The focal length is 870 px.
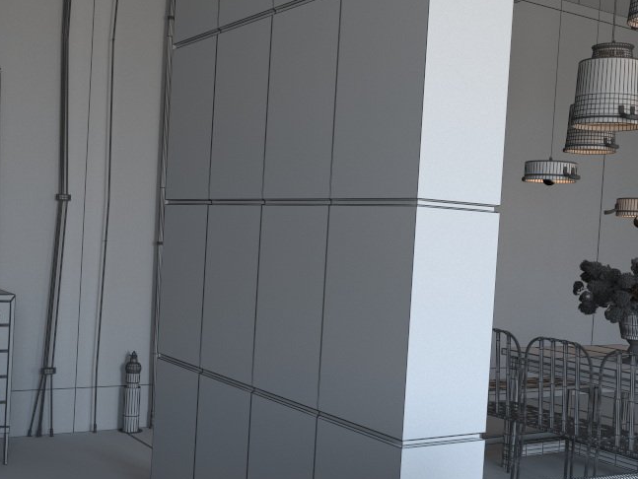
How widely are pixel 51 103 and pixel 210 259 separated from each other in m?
2.35

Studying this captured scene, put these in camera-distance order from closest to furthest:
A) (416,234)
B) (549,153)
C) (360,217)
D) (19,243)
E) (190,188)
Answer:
1. (416,234)
2. (360,217)
3. (190,188)
4. (19,243)
5. (549,153)

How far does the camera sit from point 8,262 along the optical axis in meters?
5.72

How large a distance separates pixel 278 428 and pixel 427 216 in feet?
3.89

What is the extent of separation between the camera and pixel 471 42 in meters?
3.06

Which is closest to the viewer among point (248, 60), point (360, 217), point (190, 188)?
point (360, 217)

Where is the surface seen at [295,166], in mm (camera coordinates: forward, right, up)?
(3582, -98, 300)

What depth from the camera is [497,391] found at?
5.24 meters

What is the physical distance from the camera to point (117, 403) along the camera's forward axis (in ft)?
20.3

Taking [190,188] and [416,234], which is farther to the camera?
[190,188]

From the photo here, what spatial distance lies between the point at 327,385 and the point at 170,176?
68.7 inches

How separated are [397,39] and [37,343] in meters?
3.80

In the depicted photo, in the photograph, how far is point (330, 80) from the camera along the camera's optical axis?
340 centimetres

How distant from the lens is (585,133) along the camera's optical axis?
5729 mm

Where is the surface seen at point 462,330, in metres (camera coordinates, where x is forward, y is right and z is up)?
(3.09, 0.50, -0.32)

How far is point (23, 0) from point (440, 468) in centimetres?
429

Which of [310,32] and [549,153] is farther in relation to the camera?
[549,153]

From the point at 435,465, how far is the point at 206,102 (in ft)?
6.98

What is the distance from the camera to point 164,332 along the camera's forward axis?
457 centimetres

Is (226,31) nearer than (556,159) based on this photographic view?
Yes

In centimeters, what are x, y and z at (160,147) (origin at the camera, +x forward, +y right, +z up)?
(631, -115, 67)

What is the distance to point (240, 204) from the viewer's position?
3.96m

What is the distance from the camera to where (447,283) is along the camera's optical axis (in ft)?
9.98
